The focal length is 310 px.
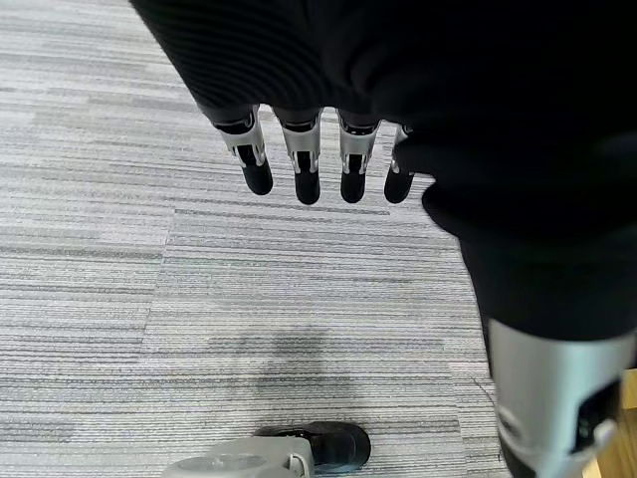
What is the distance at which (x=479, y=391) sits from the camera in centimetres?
55.4

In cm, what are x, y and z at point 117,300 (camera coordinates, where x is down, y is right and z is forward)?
(7.4, -35.1, 53.0)

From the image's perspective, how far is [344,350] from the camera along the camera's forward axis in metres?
0.55

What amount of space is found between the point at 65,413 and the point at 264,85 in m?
0.58

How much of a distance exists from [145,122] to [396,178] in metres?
0.74

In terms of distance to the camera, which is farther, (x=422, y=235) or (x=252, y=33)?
(x=422, y=235)

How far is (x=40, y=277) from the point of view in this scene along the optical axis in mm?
528

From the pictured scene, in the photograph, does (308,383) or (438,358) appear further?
(438,358)

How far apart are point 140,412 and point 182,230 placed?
0.31 meters

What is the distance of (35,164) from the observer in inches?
24.52

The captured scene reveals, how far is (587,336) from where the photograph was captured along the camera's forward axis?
61 millimetres

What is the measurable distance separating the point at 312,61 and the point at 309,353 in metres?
0.51

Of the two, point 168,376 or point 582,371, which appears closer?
point 582,371

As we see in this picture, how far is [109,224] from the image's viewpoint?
0.59m

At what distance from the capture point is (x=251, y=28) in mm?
68

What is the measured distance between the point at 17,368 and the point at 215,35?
629mm

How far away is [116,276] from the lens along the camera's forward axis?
21.52 inches

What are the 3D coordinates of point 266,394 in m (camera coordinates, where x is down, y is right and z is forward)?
(0.220, -0.095, 0.498)

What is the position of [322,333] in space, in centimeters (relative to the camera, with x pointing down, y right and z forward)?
(13.6, -0.5, 55.5)

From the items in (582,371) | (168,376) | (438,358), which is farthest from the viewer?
(438,358)

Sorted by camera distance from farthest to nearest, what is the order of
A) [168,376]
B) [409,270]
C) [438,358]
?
[409,270]
[438,358]
[168,376]

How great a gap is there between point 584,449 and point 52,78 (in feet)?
3.53

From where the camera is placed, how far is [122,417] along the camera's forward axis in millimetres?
458
